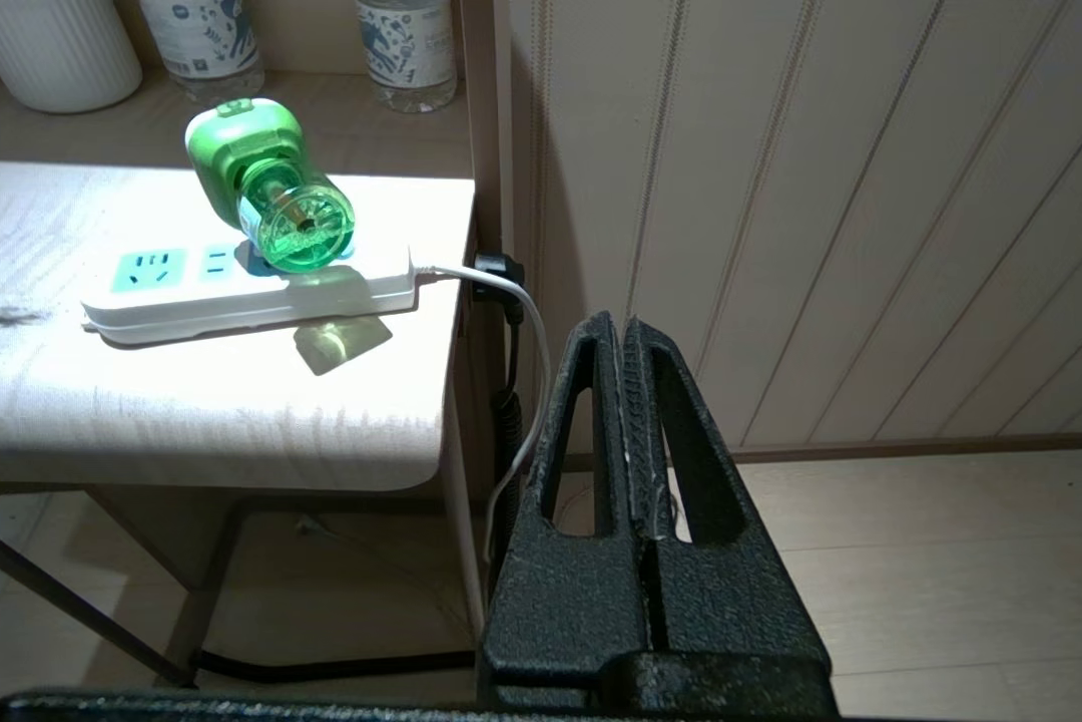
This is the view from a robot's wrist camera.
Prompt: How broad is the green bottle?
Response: 51mm.

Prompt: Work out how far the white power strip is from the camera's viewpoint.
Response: 329mm.

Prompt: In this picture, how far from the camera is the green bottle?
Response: 289mm.

